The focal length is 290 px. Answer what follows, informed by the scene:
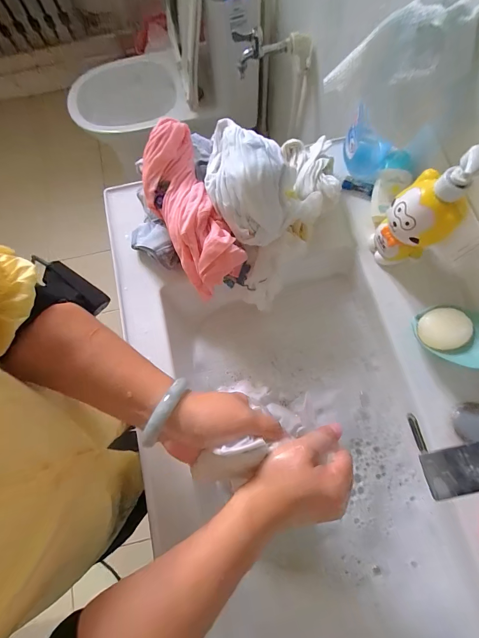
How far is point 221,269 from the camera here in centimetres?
38.8

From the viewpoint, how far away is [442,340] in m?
0.39

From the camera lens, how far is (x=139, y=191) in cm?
48.6

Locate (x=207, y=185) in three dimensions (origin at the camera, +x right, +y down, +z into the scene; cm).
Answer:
(-4.2, -17.7, 38.3)

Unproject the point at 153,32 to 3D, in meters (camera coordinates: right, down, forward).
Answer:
(-0.380, -1.278, 1.291)

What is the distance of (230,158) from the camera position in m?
0.37

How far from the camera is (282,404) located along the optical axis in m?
0.47

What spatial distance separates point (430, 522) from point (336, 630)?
0.20 metres

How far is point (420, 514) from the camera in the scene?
0.42 metres

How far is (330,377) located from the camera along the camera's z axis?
47.1cm

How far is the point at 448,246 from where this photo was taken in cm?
41.7

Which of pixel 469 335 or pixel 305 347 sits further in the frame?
pixel 305 347

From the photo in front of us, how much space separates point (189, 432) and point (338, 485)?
141 mm

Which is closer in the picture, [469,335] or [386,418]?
[469,335]

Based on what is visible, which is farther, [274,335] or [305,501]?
[274,335]

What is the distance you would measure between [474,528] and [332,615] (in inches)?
8.96

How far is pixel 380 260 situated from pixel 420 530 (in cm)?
39.6

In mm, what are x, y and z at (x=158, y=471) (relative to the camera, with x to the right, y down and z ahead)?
(-113, 213, 410)

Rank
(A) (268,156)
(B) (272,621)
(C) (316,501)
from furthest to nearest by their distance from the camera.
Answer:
(B) (272,621) → (A) (268,156) → (C) (316,501)

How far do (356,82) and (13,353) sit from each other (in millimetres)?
510

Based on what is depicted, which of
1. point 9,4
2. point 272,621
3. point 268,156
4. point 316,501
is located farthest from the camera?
point 9,4

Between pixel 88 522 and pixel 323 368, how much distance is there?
35.9cm

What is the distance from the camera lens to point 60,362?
10.42 inches
